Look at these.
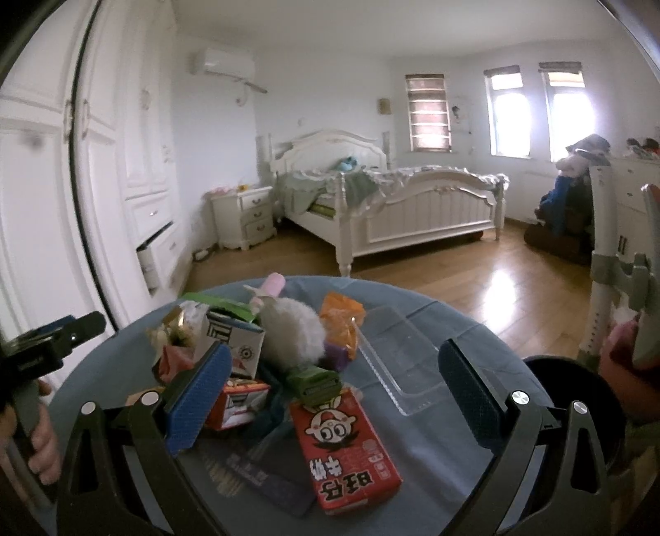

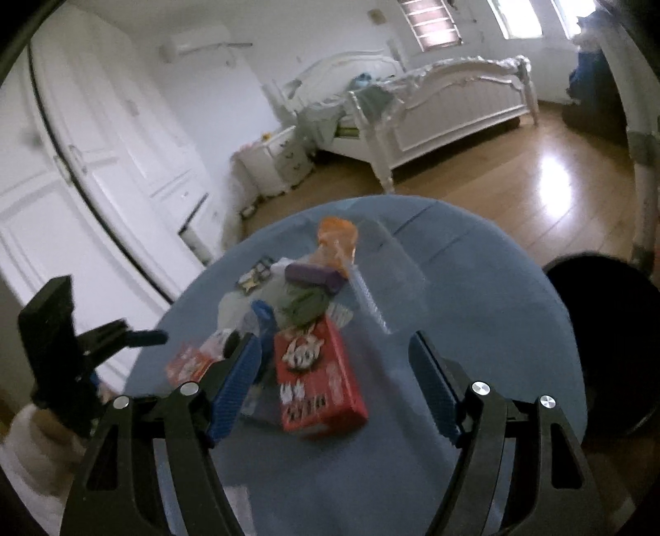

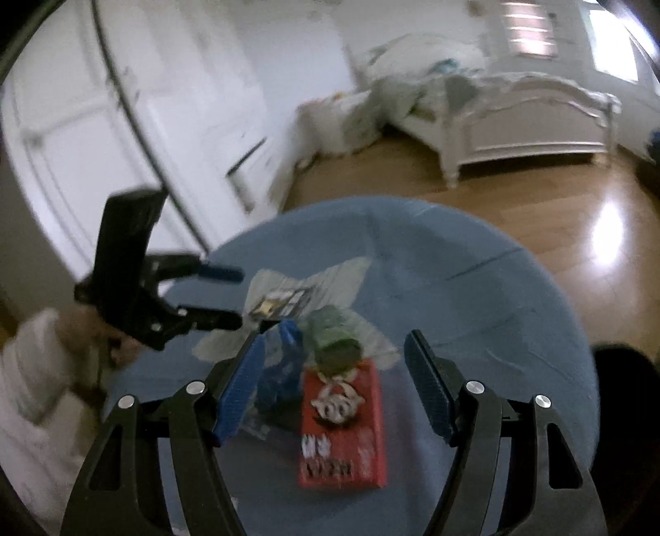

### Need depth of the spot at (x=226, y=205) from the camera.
approx. 97.5 centimetres

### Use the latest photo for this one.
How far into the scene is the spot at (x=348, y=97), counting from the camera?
approx. 200.6 centimetres

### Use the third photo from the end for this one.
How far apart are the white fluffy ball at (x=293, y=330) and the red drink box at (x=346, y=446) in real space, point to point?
approx. 9.6 centimetres

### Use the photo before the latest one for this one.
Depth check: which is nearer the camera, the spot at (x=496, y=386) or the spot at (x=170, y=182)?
the spot at (x=496, y=386)

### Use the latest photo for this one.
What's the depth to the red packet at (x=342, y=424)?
approx. 13.6 centimetres

